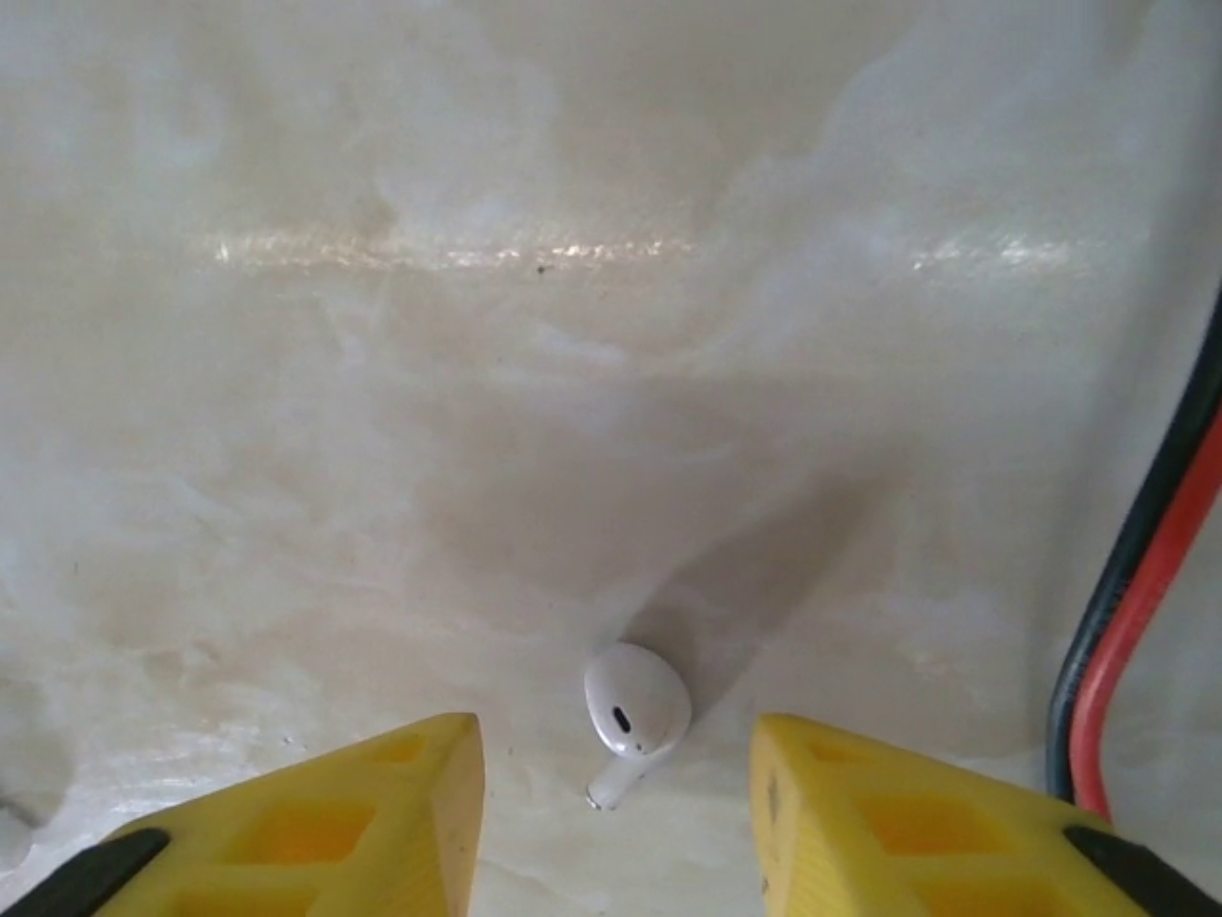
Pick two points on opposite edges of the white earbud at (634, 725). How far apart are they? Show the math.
Real span: about 1.5 cm
Edge pixels: (595, 726), (688, 724)
Span in the image = sqrt((688 - 595)^2 + (726 - 724)^2) = 93 px
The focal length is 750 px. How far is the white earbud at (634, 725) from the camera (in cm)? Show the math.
Distance from the camera = focal length * real span / span in the image = 750 * 1.5 / 93 = 12.1 cm
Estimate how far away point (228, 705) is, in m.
0.139
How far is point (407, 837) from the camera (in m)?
0.063
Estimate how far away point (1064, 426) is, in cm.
9.4
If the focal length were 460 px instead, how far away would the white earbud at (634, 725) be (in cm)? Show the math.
Distance from the camera = focal length * real span / span in the image = 460 * 1.5 / 93 = 7.4 cm
